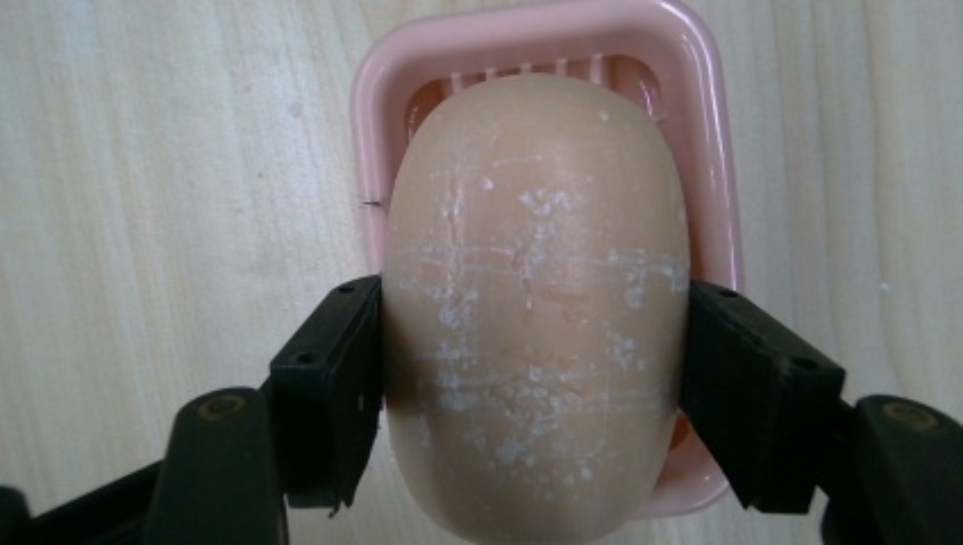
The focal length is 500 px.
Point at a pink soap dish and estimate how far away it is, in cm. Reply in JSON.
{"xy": [627, 44], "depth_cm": 11.0}
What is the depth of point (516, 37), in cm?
10.8
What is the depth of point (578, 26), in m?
0.107
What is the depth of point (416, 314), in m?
0.079
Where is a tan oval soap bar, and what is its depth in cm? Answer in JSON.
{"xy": [537, 244], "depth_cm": 7.4}
